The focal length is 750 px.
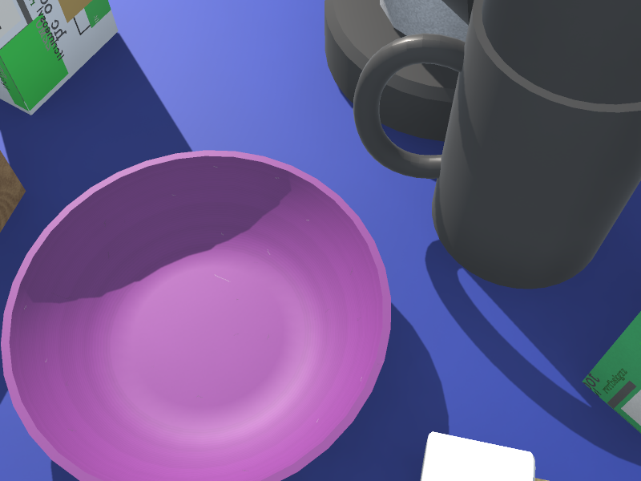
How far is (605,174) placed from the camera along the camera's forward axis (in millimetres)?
241

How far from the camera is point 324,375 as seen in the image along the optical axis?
0.281m

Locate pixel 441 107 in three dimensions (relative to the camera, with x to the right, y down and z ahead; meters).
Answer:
(0.053, -0.058, 0.326)

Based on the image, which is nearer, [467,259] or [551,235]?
[551,235]

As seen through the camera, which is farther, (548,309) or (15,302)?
(548,309)

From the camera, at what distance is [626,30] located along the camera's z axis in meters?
0.268

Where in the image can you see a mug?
[522,138]

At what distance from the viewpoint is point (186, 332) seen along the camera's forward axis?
0.299 metres

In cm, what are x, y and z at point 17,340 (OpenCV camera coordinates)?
(-11.0, 3.6, 27.2)

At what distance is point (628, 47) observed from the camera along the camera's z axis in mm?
272

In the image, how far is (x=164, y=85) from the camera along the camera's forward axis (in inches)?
14.58

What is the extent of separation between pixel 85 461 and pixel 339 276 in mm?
115

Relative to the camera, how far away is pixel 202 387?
28.7cm

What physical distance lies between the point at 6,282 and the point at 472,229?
195 millimetres

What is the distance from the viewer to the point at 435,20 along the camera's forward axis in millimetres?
320

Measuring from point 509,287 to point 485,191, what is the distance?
0.060 m

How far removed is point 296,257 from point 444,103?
93 millimetres

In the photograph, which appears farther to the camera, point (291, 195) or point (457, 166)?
point (291, 195)
